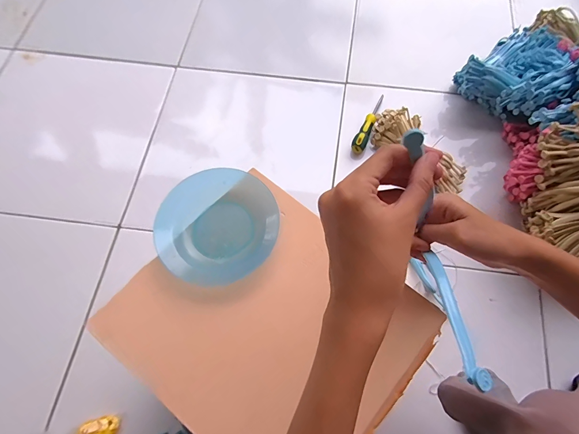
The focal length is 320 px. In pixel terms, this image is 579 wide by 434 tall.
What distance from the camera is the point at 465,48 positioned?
40.28 inches

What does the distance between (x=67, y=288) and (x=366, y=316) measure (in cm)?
70.9

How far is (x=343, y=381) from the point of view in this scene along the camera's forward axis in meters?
0.184

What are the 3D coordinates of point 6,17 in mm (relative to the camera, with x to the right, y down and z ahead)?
(-675, -482, 872)

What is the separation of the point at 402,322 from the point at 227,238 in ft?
0.702

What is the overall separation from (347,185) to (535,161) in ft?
1.618

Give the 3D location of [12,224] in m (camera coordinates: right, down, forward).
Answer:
(-0.505, 0.015, 0.665)

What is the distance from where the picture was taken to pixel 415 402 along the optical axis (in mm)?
516

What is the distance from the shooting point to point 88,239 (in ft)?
2.373

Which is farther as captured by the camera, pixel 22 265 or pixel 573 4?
pixel 573 4

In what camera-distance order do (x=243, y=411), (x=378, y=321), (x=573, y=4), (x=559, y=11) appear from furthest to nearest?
(x=573, y=4)
(x=559, y=11)
(x=243, y=411)
(x=378, y=321)

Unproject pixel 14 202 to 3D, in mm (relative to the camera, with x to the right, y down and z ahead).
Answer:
(-636, -34, 843)

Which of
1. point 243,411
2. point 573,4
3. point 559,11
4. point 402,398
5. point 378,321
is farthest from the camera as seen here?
point 573,4

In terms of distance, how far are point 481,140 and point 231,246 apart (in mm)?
630

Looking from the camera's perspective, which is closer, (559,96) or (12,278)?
(559,96)

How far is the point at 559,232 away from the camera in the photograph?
18.22 inches

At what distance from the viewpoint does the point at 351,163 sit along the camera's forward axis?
2.201 ft

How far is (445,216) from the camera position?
28.2 centimetres

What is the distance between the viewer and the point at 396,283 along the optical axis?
0.187 meters

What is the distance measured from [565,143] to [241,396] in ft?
1.901

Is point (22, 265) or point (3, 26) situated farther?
point (3, 26)

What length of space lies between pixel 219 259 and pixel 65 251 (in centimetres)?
50.2

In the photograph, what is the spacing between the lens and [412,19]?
43.08 inches
